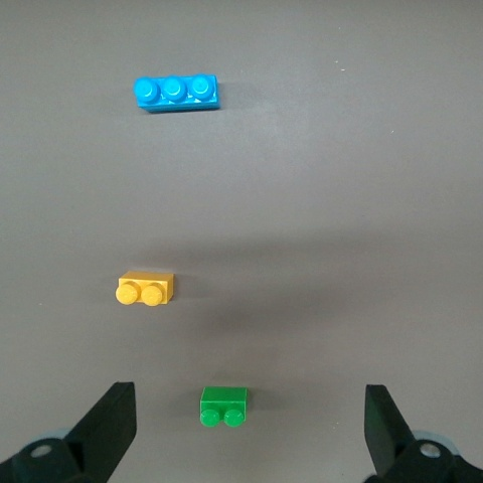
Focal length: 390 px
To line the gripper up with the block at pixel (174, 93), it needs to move 10.8 centimetres to the left.
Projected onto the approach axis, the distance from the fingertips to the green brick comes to 35.7 centimetres.
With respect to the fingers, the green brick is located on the left.
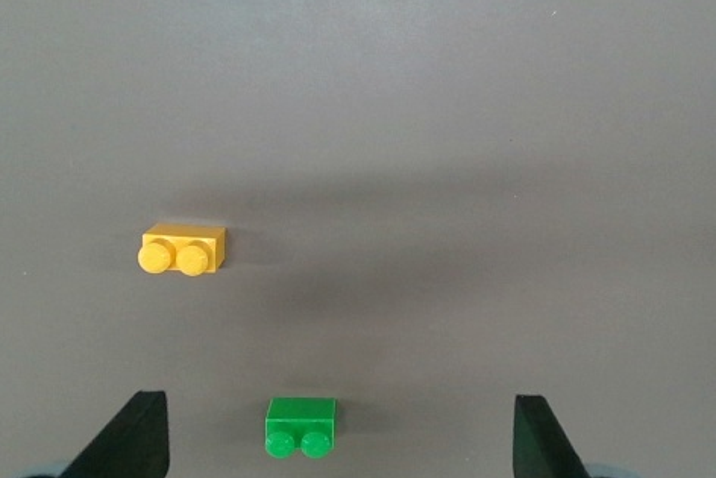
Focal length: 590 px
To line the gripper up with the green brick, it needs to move 6.3 centimetres to the left.
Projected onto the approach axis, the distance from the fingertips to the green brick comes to 35.7 centimetres.
